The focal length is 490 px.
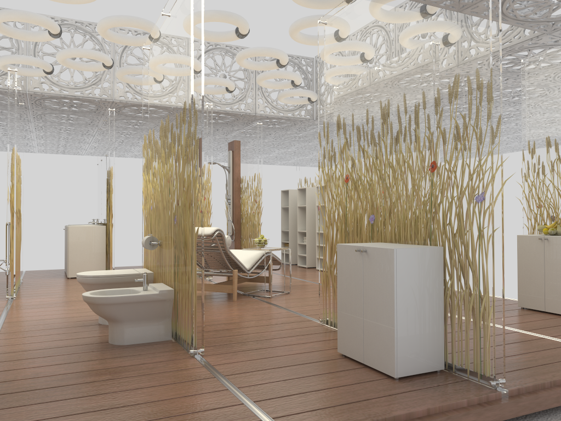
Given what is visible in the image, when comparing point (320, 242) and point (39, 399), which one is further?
point (320, 242)

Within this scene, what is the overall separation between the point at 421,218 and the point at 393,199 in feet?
0.98

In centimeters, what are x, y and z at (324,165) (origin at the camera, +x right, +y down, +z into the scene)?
(37, -38, 408)

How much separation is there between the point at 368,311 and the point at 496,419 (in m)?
0.85

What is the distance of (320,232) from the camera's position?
4123 millimetres

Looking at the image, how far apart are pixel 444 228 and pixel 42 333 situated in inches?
123

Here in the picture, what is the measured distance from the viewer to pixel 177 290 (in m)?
3.47

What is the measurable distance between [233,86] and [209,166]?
150 centimetres

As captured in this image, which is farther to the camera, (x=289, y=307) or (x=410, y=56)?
(x=289, y=307)

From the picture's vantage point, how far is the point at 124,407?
231 cm

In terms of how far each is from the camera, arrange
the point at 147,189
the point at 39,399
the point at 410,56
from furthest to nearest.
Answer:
1. the point at 147,189
2. the point at 410,56
3. the point at 39,399

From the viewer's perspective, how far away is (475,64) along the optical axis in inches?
104

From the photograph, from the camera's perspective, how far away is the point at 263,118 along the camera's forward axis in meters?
9.13

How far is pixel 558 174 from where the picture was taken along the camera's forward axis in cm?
485

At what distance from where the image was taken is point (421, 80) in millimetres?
3025

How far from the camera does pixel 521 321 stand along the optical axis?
4.21 metres

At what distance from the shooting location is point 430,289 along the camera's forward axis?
110 inches

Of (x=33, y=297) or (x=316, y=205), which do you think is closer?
(x=33, y=297)

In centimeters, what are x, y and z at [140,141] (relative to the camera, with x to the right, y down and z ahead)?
(-339, -168, 1175)

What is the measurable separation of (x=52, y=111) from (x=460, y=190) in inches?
306

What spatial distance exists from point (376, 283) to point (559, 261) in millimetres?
2567

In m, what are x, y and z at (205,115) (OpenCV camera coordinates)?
(-1.11, -1.40, 7.17)

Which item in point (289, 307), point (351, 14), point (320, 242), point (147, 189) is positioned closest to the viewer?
point (351, 14)
